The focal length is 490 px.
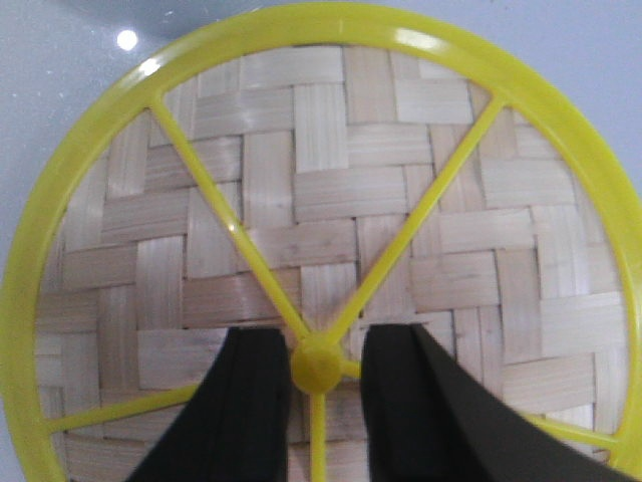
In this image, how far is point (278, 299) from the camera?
0.140 m

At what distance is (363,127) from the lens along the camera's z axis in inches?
6.00

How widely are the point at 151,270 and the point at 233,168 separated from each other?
0.130 feet

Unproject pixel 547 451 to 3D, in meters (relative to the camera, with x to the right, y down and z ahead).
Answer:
(0.031, 0.030, 0.068)

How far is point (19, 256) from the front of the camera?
0.539 feet

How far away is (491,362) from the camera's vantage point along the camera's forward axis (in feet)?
0.473

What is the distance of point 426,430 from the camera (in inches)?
3.16

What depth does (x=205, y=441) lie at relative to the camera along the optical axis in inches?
2.92

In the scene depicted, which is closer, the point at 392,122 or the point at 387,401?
the point at 387,401

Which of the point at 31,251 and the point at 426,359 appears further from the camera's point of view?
the point at 31,251

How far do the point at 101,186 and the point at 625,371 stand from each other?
0.174m

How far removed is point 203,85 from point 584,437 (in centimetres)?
16.0

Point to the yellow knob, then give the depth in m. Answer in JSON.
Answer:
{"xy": [319, 364], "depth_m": 0.132}

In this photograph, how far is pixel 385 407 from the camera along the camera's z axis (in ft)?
0.281

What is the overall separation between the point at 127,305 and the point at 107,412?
33 mm

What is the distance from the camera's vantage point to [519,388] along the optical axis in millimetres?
146

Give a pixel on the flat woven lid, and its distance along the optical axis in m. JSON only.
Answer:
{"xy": [331, 191], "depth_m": 0.148}

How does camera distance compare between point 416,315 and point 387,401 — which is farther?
point 416,315

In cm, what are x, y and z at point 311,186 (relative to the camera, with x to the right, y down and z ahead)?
(-0.2, -1.3, 14.8)
